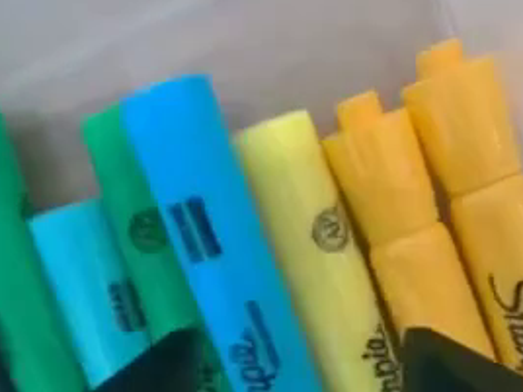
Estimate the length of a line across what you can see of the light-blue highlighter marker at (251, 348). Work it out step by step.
Physical span ~ 1.5 cm
Edges: (222, 359), (299, 330)
Apparent span = sqrt((299 - 222)**2 + (359 - 330)**2) = 82 px
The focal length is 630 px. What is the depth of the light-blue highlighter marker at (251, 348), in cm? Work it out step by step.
Depth = focal length * physical span / apparent span = 630 * 1.5 / 82 = 11.5 cm
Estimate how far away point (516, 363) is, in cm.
12.6
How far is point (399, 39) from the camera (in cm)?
13.9
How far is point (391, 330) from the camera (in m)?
0.132
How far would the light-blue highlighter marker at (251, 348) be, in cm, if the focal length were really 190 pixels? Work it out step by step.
Depth = focal length * physical span / apparent span = 190 * 1.5 / 82 = 3.5 cm
